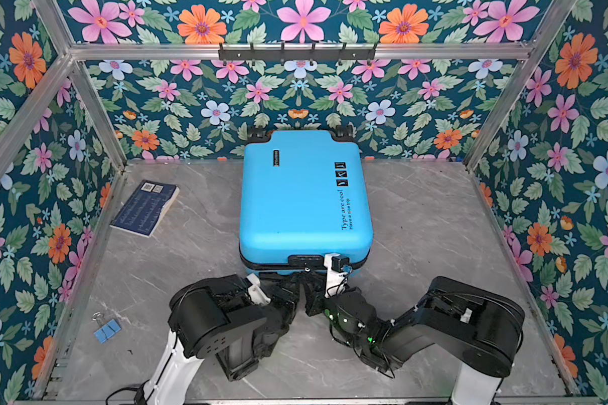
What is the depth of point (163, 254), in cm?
100.8
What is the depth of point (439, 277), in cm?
56.3
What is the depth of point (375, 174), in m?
1.198
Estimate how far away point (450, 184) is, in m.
1.171
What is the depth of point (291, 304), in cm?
80.1
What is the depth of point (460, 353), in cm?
49.0
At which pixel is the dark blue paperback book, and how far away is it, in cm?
(140, 215), 107.5 cm
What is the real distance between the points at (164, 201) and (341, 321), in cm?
65.4
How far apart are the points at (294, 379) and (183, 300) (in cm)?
41.2
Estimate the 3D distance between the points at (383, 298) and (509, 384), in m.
0.311
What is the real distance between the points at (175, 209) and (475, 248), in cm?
86.5
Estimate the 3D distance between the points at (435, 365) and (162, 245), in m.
0.747
